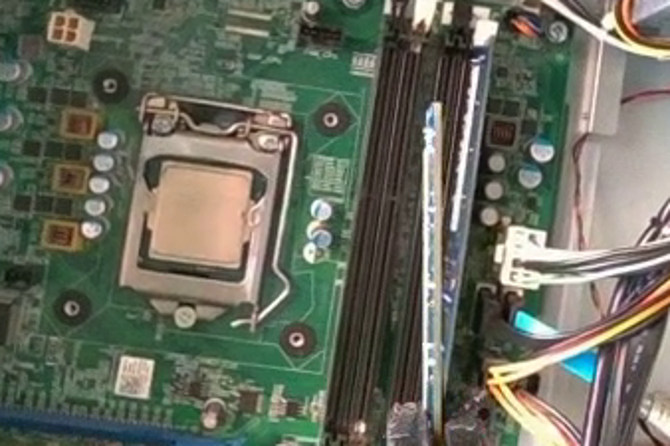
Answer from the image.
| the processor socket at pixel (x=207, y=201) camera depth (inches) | 10.3 |
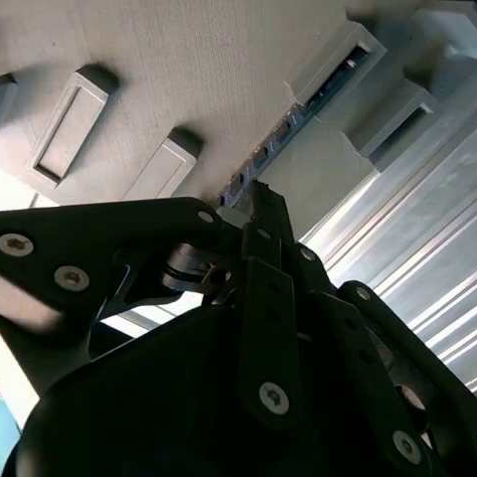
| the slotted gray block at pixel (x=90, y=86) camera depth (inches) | 6.6 |
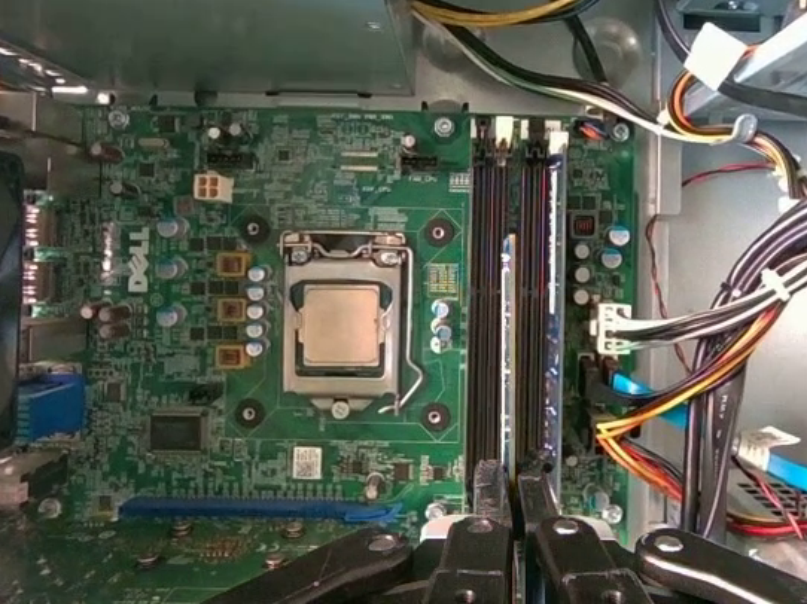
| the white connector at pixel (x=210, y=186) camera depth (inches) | 9.0 |
